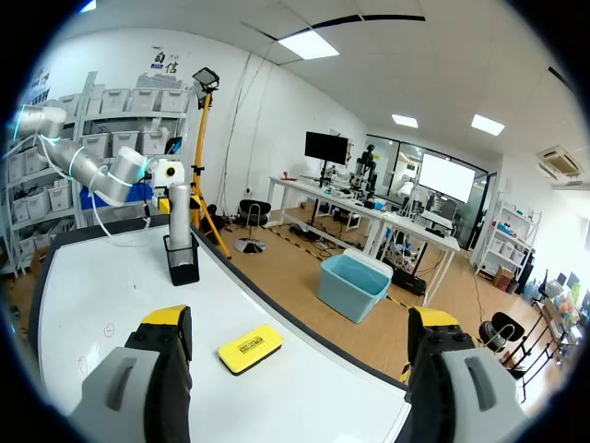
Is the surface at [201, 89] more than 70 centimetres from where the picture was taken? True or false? true
